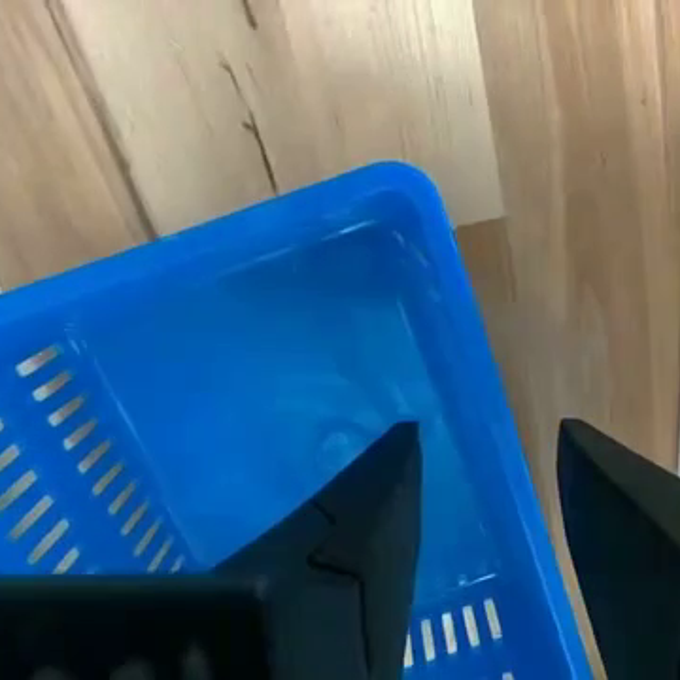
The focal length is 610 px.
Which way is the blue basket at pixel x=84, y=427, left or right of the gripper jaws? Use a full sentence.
With respect to the fingers, the blue basket at pixel x=84, y=427 is located on the left.
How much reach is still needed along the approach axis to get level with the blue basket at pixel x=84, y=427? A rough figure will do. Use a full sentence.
Only counting the approach direction, the blue basket at pixel x=84, y=427 is forward of the fingertip plane by 0.05 m.
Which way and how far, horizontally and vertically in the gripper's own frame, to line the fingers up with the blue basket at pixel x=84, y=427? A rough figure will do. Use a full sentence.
To center the blue basket at pixel x=84, y=427 on the tool axis, the gripper moves 0.10 m left and 0.02 m down.
